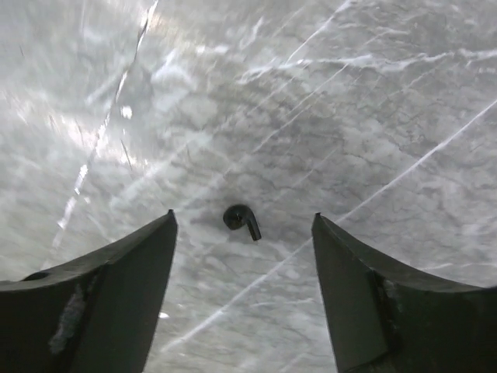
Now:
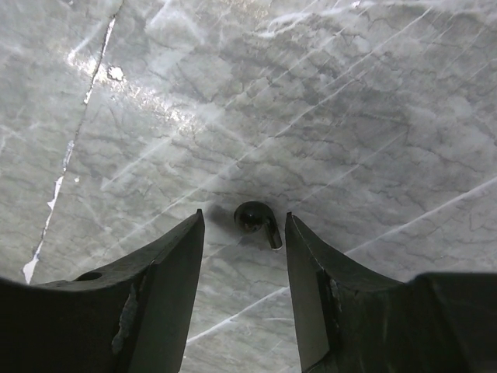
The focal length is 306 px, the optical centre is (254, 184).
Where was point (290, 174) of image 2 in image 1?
[264, 181]
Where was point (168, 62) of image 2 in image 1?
[169, 103]
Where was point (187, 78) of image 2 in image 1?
[183, 113]
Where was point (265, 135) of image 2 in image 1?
[244, 153]
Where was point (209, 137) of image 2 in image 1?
[201, 157]
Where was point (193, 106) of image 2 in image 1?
[188, 135]
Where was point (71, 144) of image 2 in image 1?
[84, 170]
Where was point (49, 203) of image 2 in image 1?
[59, 223]
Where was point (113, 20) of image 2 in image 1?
[126, 73]
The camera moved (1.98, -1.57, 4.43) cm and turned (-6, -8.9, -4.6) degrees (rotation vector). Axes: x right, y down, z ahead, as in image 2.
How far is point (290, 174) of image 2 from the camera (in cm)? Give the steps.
In image 1: (264, 181)
Lens distortion: small
With the camera's turn undone = (264, 181) rotated by (6, 8.9, 4.6) degrees = (314, 151)
Parallax in x = 314 - 290 = 24 px
Pixels from centre = 314 - 254 = 60 px
Depth = (focal length * move right - pixels from centre * move ahead) / parallax = (306 * 1.98 - 60 * 4.43) / 24 = (605.88 - 265.8) / 24 = 340.08 / 24 = 14.2 cm
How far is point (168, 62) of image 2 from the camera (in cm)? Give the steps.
In image 1: (169, 103)
Lens distortion: small
With the camera's turn undone = (169, 103) rotated by (6, 8.9, 4.6) degrees = (224, 66)
Parallax in x = 224 - 168 = 56 px
Pixels from centre = 224 - 254 = -30 px
Depth = (focal length * move right - pixels from centre * move ahead) / parallax = (306 * 1.98 - (-30) * 4.43) / 56 = (605.88 - (-132.9)) / 56 = 738.78 / 56 = 13.2 cm
